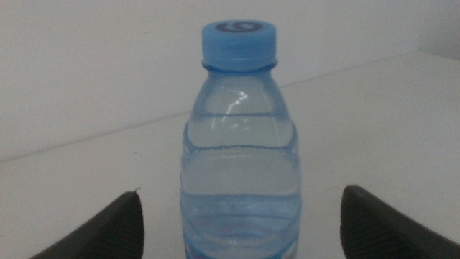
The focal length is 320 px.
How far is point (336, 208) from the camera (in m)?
0.277
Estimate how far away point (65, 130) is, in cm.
37.5
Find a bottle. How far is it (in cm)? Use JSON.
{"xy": [241, 203], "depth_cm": 28.4}
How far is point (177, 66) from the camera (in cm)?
41.5
